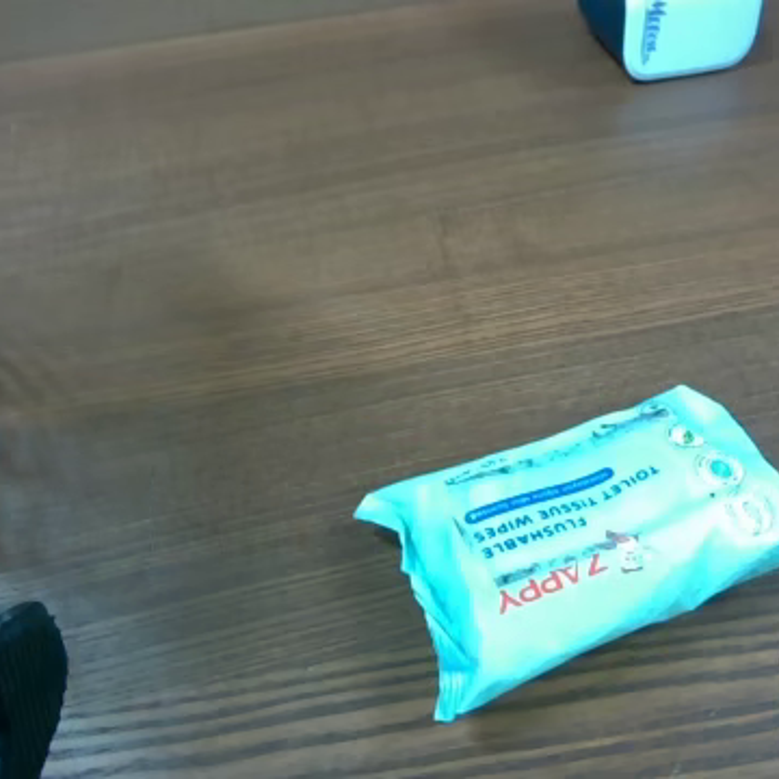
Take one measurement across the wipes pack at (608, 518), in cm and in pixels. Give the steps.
Real size ~ 11.4 cm
Edges: (421, 602), (757, 452)
Size in the image = sqrt((757 - 421)**2 + (602 - 452)**2) = 368 px
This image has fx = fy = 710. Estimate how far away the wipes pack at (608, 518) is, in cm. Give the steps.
Depth = focal length * real size / size in the image = 710 * 11.4 / 368 = 22.0 cm
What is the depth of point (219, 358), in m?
0.312
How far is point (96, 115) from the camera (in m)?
0.467
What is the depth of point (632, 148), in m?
0.398
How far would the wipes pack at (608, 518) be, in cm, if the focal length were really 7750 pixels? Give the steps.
Depth = focal length * real size / size in the image = 7750 * 11.4 / 368 = 240.1 cm
